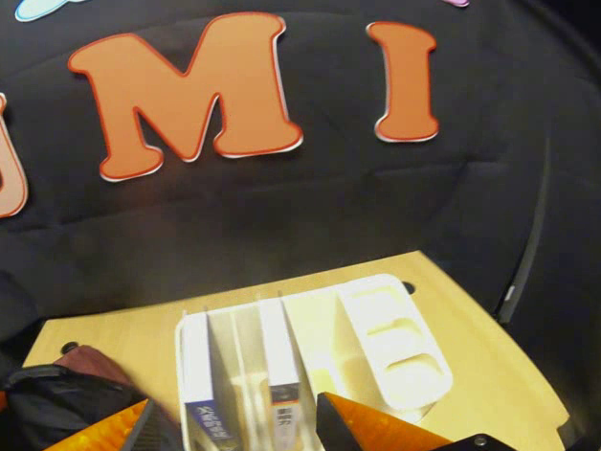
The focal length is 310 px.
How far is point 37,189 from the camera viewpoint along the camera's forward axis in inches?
17.41

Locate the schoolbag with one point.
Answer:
[69, 399]

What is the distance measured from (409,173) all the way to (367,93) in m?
0.237

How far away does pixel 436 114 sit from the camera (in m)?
0.625

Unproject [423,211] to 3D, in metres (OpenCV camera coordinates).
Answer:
(0.331, -0.052, 0.773)

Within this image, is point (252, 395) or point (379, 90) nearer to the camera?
point (252, 395)

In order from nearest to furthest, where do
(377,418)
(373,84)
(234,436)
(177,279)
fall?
(377,418), (234,436), (373,84), (177,279)

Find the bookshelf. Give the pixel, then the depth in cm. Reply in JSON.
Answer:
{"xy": [394, 347], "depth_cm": 39.2}

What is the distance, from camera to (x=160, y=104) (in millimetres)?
452

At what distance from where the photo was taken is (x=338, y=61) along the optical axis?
51.0 centimetres

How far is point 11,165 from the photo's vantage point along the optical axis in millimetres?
395

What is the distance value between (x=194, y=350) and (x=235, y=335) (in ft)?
0.516

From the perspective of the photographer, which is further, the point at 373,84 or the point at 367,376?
the point at 373,84

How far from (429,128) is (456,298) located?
0.451 meters

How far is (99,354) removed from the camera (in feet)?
1.405

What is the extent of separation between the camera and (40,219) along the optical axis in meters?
0.477

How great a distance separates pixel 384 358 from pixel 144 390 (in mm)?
451

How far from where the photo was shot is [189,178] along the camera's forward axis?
0.545 m

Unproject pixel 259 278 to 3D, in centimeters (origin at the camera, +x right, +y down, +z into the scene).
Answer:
(-9.8, 14.6, 73.7)
